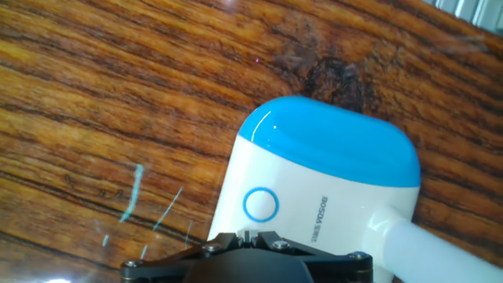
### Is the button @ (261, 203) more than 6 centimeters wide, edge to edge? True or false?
False.

